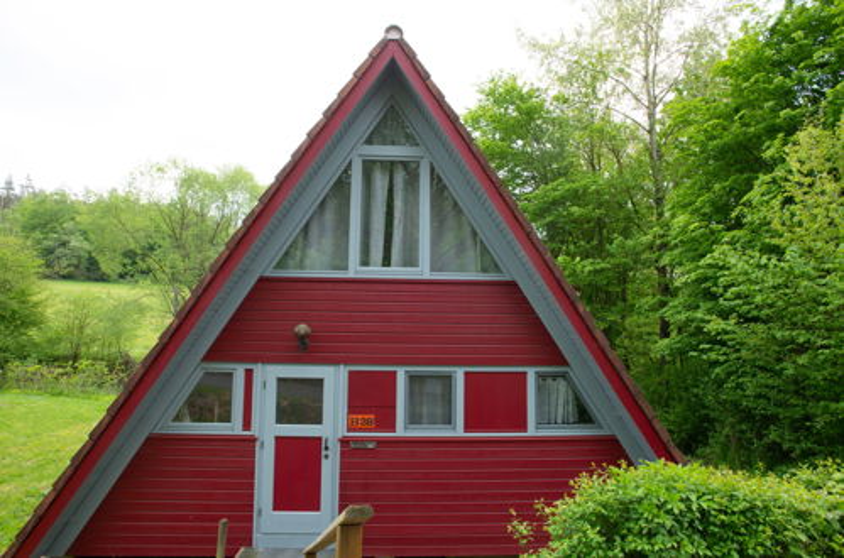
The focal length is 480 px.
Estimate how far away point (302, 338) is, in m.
5.26
